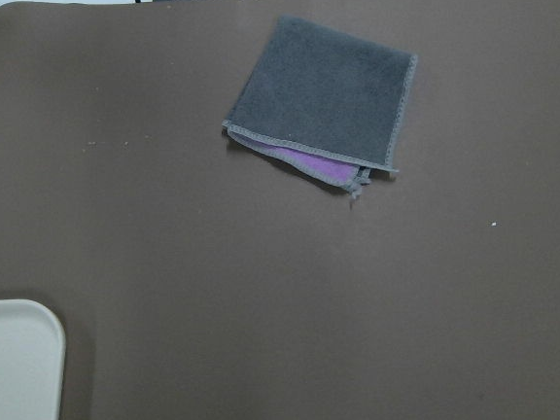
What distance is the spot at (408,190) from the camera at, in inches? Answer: 13.5 in
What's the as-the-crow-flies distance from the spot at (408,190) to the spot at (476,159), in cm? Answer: 6.0 cm
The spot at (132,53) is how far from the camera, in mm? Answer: 386 mm
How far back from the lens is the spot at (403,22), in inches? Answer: 15.3 in
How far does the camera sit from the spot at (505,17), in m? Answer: 0.389 m
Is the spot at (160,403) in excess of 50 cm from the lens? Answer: no
